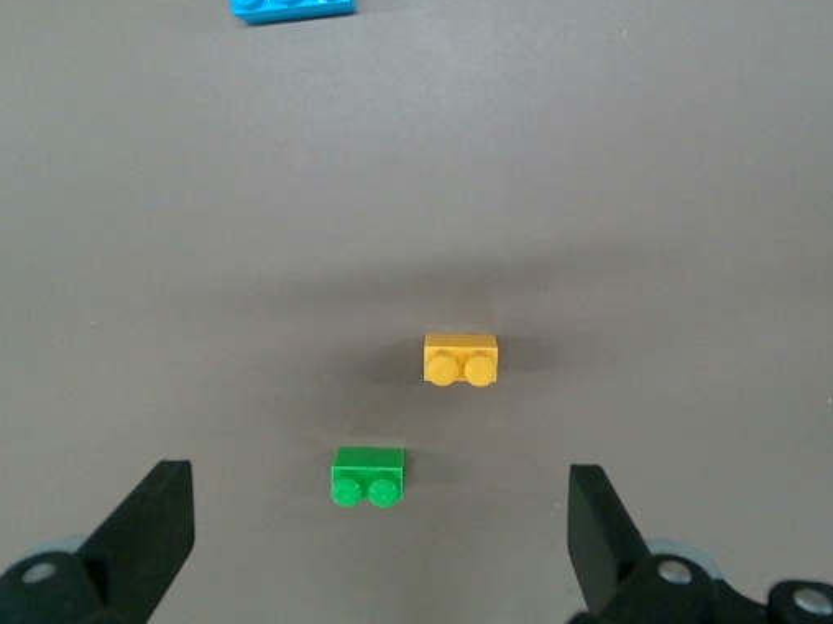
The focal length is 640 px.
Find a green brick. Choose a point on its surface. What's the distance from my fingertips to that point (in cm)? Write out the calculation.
Where the fingertips would meet: at (384, 477), depth: about 16.4 cm
Green brick: at (365, 472), depth: about 56.2 cm
Ahead = object depth - fingertip depth = 56.2 - 16.4 = 39.8 cm
Right of the fingertips: about -4.1 cm
Down from the fingertips: about 14.6 cm
Straight-line distance = sqrt(ahead^2 + right^2 + down^2) = sqrt(39.8^2 + (-4.1)^2 + 14.6^2) = 42.6 cm
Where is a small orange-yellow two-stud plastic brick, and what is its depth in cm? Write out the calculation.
Location: (454, 357)
Edge pixels: (424, 361), (497, 361)
Span in pixels = 497 - 424 = 73 px
True span: about 6.0 cm
Depth = focal length * true span / span in pixels = 640 * 6.0 / 73 = 52.6 cm
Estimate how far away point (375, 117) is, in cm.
54.3
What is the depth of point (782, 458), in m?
0.591
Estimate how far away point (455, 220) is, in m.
0.557
